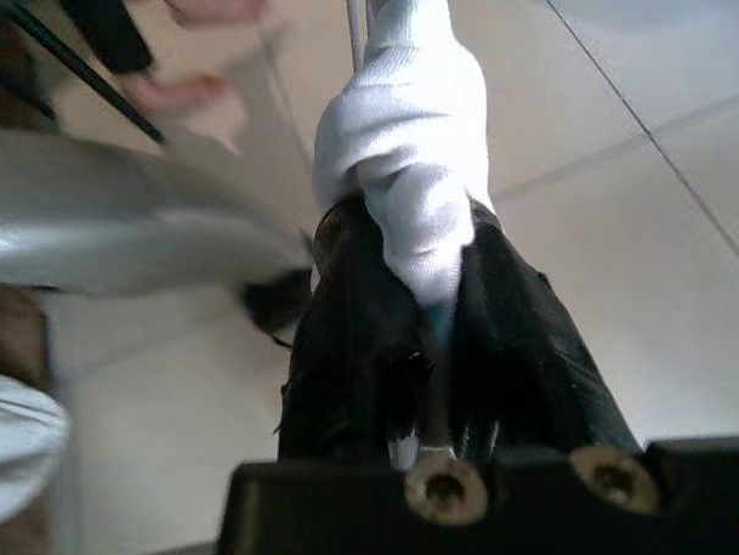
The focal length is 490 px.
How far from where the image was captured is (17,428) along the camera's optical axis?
2.485ft

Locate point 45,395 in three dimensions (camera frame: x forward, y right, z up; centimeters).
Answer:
(81.1, -53.6, -19.5)

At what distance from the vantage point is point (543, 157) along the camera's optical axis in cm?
84.3

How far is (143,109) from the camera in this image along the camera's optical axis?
918mm

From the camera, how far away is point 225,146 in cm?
96.1

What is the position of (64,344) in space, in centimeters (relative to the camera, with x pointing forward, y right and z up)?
(92.9, -57.8, -12.7)

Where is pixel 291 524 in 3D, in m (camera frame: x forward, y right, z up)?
(0.070, -0.011, -0.035)

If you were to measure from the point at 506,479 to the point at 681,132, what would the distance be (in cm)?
90.4

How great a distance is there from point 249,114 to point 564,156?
0.60 m

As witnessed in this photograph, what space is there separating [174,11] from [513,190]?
684 millimetres

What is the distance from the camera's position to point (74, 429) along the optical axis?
2.861 ft

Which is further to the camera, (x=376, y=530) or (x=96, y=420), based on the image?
(x=96, y=420)

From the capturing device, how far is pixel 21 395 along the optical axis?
30.38 inches

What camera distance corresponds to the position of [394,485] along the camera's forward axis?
73 mm

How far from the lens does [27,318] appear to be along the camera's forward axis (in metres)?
0.84

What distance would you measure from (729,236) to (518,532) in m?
0.81

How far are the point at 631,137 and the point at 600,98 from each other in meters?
0.10

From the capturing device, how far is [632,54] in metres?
0.86

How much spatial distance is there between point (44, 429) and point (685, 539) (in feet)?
3.11

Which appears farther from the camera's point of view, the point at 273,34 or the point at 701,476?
the point at 273,34
